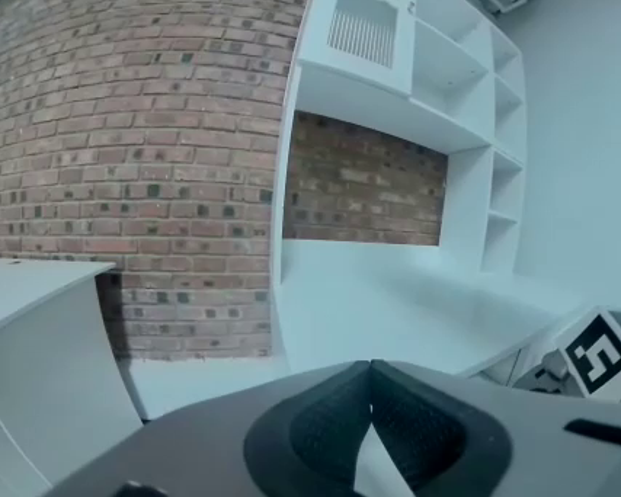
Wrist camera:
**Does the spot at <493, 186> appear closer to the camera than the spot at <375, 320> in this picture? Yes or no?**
no

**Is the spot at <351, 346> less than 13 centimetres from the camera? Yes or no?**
no

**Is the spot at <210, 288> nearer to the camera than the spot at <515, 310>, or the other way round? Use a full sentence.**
Depth-wise, of the spot at <515, 310> and the spot at <210, 288>, the nearer is the spot at <515, 310>.

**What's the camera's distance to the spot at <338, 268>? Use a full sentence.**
From where the picture was taken, the spot at <338, 268> is about 70 centimetres away.

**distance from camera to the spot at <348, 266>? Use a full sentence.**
From the viewpoint of this photo, the spot at <348, 266> is 72 centimetres away.

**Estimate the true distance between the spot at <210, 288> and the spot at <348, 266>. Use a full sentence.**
The distance separating the spot at <210, 288> and the spot at <348, 266> is roughly 49 centimetres.

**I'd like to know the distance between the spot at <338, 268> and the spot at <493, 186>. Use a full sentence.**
Measured in 3D, the distance from the spot at <338, 268> to the spot at <493, 186> is 86 centimetres.

